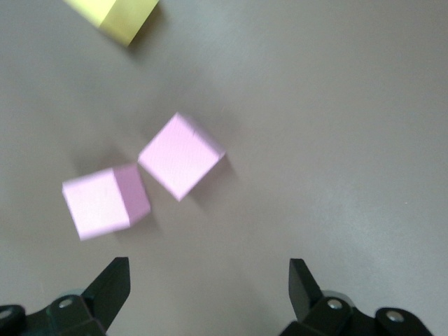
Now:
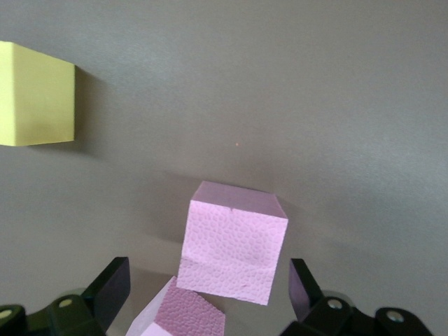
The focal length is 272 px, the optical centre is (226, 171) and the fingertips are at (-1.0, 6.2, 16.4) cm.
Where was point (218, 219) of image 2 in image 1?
[183, 134]
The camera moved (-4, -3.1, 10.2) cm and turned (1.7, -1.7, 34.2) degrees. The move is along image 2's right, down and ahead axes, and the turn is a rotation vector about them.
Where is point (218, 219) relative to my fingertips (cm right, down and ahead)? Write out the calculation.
Match in image 1: (183, 134)
Lens distortion: small
Corrected for the turn = (183, 134) rotated by (-1.7, 1.7, -34.2) degrees = (180, 170)
Shift in y = 170 − 219 = -49 px
Pixels from centre = 170 − 171 = -1 px
Depth = (focal length × move down − pixels from centre × move ahead) / shift = (272 × (-3.1) − (-1) × 10.2) / (-49) = (-843.2 − (-10.2)) / (-49) = -833 / (-49) = 17.0 cm
Right of the camera = (x − centre x) × depth / focal length = (218 − 226) × 17.0 / 272 = -0.5 cm
Down from the camera = (y − centre y) × depth / focal length = (219 − 171) × 17.0 / 272 = 3.0 cm
Offset = (right, down, depth) − fingertips = (-0.5, 3.0, 17.0) − (-1.0, 6.2, 16.4) = (0.5, -3.2, 0.6) cm
Would the fingertips close on that exact spot? no
